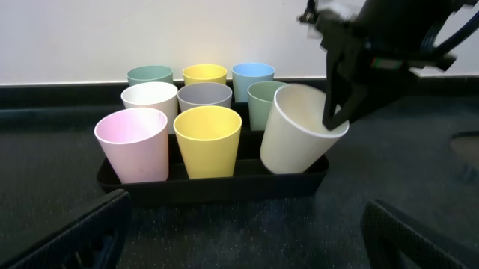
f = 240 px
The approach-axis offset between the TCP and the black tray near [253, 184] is 14.7 cm.
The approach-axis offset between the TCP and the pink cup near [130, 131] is 18.1 cm.
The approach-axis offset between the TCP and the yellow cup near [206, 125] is 19.6 cm.
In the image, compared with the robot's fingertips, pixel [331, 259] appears lower.
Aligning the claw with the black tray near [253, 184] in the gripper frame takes 1.1 cm to the right and 9.4 cm down.
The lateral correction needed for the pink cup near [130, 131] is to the left.
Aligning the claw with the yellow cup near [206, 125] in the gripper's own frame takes 4.6 cm to the left and 4.7 cm down.
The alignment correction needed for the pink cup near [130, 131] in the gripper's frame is 13.6 cm to the left and 5.0 cm down.
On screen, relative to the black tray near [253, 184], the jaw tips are lower.
